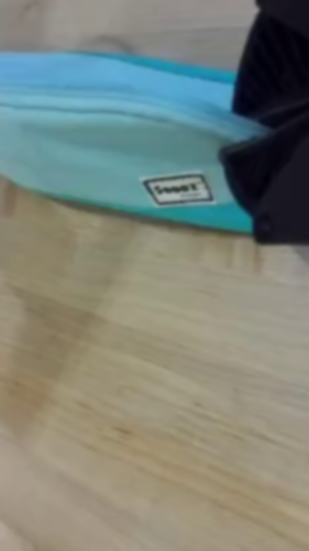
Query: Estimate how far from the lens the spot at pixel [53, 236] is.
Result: Roughly 332 millimetres from the viewpoint.
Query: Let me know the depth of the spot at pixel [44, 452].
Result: Looks like 311 millimetres.
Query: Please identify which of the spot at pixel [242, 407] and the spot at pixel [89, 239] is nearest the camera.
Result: The spot at pixel [242, 407] sits closer.
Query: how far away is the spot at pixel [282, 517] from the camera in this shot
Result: Around 228 millimetres.
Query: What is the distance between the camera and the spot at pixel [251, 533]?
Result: 235 millimetres.
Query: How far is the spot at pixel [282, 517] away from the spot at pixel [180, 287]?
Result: Looks like 121 millimetres.
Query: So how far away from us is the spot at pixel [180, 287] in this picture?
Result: Somewhere near 274 millimetres.
